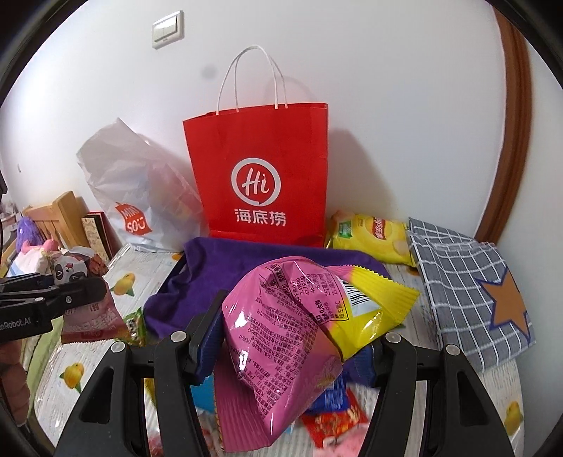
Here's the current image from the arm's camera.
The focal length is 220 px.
**Question:** The grey checked pouch at (468, 281) to the yellow chip bag at (373, 236), how far, in m? Tell me briefly.
**Answer:** Estimated: 0.227 metres.

**Question:** The red paper bag at (260, 176) to the spot at pixel (152, 187), how far, in m? Tell me briefly.
**Answer:** Estimated: 0.211 metres.

**Question:** The spot at pixel (155, 129) to the spot at pixel (293, 176), how far, in m? Tell me briefly.
**Answer:** Estimated: 0.392 metres.

